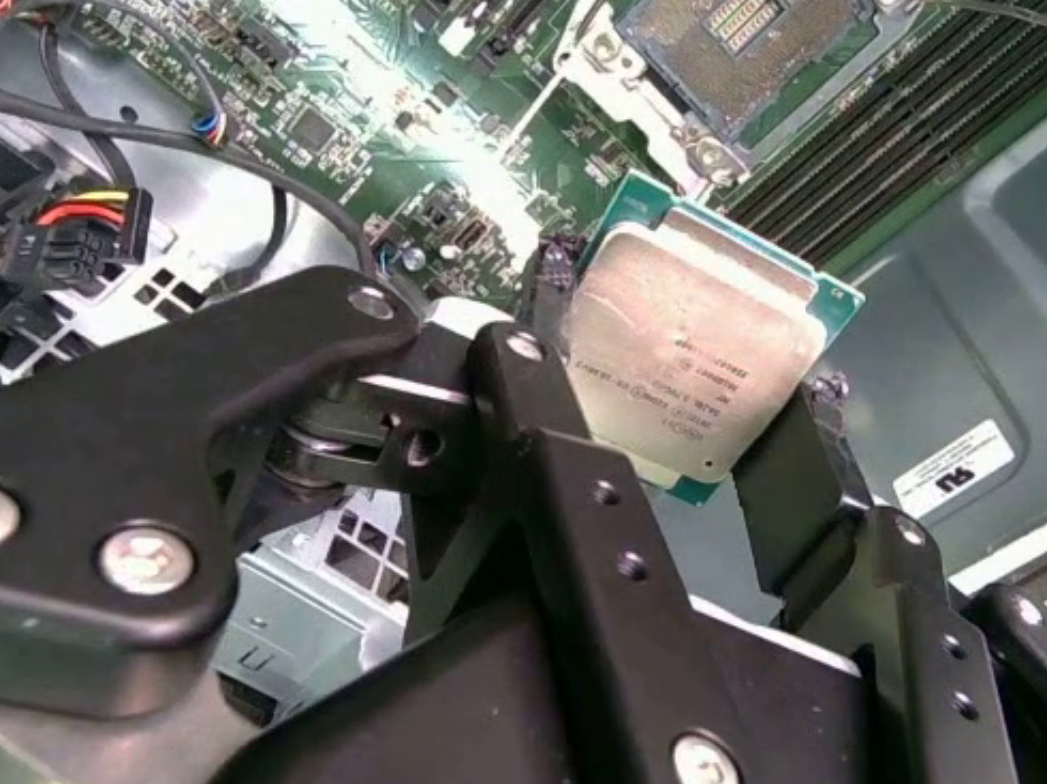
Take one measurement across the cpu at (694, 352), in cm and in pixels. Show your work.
Real size ≈ 4.3 cm
Endpoints: (575, 287), (786, 403)
Apparent size = √((786 - 575)² + (403 - 287)²) = 241 px
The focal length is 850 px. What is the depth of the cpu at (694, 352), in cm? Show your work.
Depth = focal length × real size / apparent size = 850 × 4.3 / 241 = 15.2 cm
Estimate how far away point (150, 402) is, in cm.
7.5
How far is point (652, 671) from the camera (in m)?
0.07
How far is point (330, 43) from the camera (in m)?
0.26
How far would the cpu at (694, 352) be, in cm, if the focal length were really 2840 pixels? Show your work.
Depth = focal length × real size / apparent size = 2840 × 4.3 / 241 = 50.7 cm
